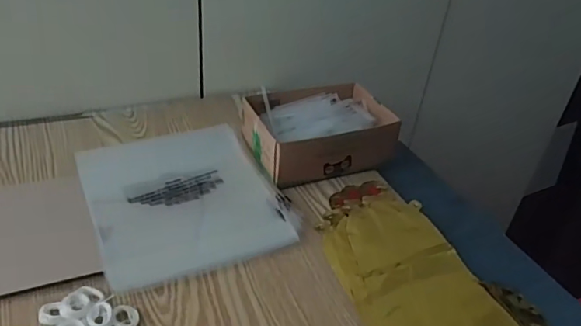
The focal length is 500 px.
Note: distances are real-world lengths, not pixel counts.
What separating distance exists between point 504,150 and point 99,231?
3.440ft

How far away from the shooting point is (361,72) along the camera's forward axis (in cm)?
98.4

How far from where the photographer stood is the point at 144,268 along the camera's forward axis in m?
0.518

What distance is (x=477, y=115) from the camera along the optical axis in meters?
1.196

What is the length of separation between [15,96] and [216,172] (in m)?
0.351

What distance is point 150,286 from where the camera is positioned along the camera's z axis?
0.505 meters

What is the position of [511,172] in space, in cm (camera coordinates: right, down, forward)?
(57.3, 2.5, 130.5)

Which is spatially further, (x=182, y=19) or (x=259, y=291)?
(x=182, y=19)

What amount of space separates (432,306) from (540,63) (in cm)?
89.1

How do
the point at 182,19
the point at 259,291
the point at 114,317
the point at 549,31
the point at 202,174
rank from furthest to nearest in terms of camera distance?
the point at 549,31, the point at 182,19, the point at 202,174, the point at 259,291, the point at 114,317

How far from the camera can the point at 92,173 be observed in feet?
1.992

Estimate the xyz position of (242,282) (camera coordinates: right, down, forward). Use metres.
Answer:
(-0.049, 0.124, 0.520)

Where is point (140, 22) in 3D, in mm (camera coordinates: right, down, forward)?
(-228, -214, 763)

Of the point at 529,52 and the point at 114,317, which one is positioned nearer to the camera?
the point at 114,317

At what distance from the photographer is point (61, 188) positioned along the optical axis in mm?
622

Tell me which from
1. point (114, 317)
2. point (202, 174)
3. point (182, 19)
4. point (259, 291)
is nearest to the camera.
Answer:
point (114, 317)

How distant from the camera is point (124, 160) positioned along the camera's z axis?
0.637 metres

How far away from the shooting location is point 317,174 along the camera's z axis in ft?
2.141

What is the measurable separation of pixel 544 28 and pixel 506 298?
0.809m

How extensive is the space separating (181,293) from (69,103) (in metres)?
0.431

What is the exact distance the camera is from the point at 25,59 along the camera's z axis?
737 millimetres

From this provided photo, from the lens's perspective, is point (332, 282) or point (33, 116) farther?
point (33, 116)

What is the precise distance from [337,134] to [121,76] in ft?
1.233
